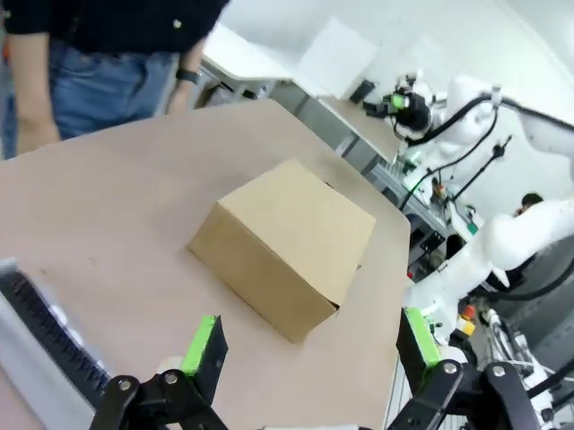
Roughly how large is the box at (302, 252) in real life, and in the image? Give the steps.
Physical size: about 17.9 cm
Endpoints: (232, 192), (346, 291)
Size in the image = sqrt((346 - 232)^2 + (291 - 192)^2) = 151 px
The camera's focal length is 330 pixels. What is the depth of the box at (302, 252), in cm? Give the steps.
Depth = focal length * physical size / size in the image = 330 * 17.9 / 151 = 39.1 cm
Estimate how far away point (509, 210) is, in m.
2.90
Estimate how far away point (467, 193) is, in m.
3.00
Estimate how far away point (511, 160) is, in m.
2.72
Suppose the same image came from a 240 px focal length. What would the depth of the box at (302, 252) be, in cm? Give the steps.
Depth = focal length * physical size / size in the image = 240 * 17.9 / 151 = 28.5 cm
